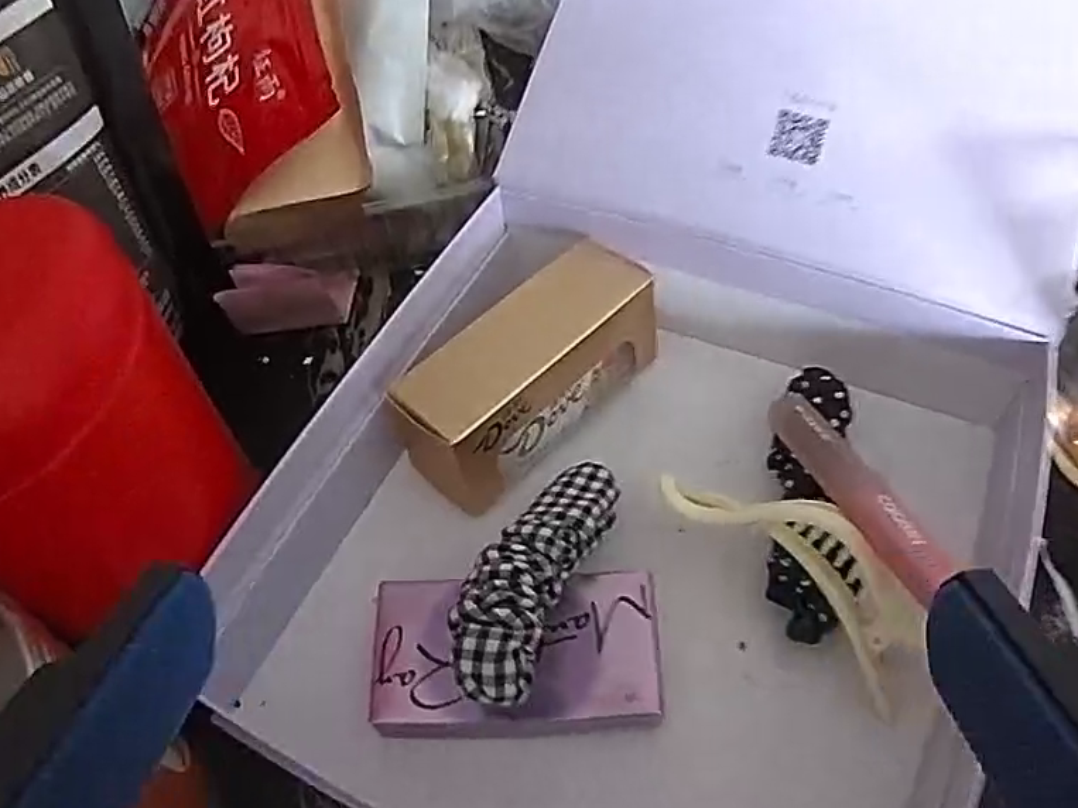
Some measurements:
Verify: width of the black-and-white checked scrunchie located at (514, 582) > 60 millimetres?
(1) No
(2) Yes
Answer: (1)
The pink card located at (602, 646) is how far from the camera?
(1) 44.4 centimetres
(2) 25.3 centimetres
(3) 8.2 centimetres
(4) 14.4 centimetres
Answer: (2)
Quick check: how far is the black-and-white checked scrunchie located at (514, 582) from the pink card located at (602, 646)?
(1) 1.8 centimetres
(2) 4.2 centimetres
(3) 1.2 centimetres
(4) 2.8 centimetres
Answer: (2)
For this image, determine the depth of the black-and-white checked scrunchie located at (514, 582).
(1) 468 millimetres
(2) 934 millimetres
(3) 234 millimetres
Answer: (3)
